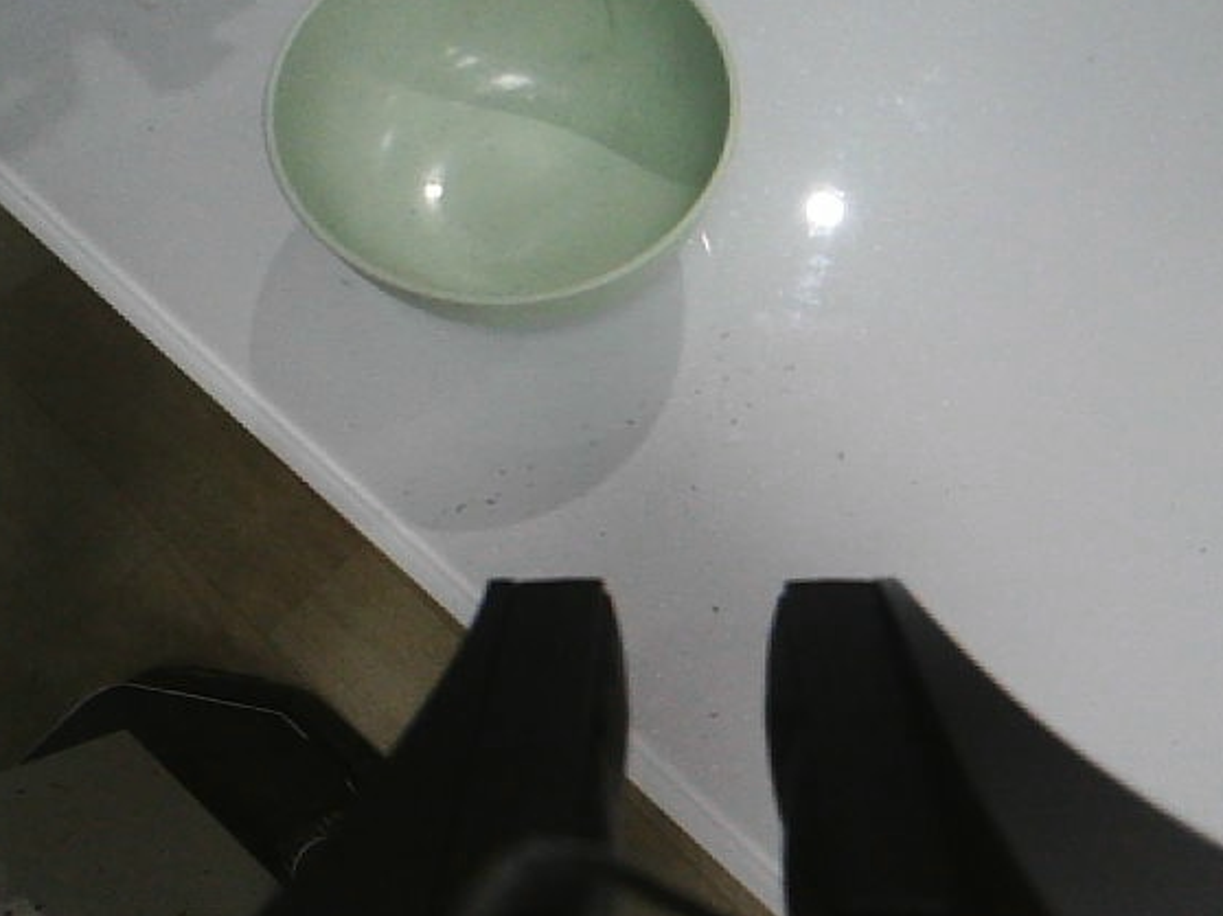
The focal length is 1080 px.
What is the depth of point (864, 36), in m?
0.401
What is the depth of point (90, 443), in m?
1.071
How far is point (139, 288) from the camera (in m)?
0.348
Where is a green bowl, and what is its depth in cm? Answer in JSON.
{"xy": [498, 101], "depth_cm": 36.8}
